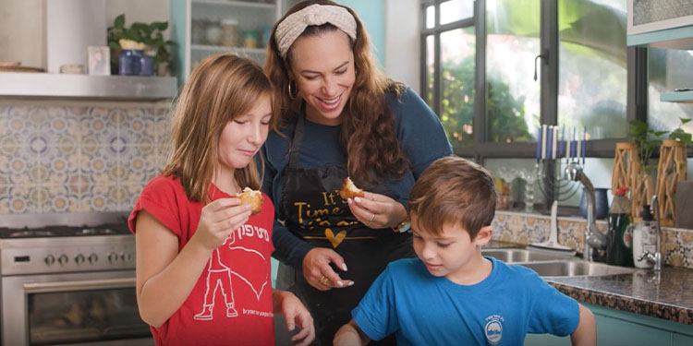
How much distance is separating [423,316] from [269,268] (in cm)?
34

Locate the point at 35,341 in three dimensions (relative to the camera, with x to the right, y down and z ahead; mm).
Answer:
(-1442, 784, 3672)

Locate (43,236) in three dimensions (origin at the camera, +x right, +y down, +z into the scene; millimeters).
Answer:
(-1436, 303, 3758)

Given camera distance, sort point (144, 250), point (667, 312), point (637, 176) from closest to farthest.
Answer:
point (144, 250) → point (667, 312) → point (637, 176)

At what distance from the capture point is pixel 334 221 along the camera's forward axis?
1932mm

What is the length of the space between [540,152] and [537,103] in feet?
1.18

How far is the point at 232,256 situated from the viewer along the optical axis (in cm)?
160

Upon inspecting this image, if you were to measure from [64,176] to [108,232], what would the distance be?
27.0 inches

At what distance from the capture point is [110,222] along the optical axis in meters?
4.42

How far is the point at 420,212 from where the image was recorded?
5.22 ft

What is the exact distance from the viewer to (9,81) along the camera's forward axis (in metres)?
3.82

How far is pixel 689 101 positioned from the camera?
2625 mm

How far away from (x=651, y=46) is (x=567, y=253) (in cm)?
90

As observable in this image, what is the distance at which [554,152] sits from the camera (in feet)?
11.1

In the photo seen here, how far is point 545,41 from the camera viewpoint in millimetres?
3604

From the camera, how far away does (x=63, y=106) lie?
436 centimetres

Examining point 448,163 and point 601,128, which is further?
point 601,128

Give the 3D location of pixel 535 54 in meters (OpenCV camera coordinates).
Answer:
(0.89, -0.56, 3.72)

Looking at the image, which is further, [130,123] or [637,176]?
[130,123]

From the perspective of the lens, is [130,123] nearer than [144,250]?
No

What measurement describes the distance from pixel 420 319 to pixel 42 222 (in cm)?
321

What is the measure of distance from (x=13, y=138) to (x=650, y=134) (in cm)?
321

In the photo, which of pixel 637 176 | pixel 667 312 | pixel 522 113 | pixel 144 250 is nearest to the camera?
pixel 144 250
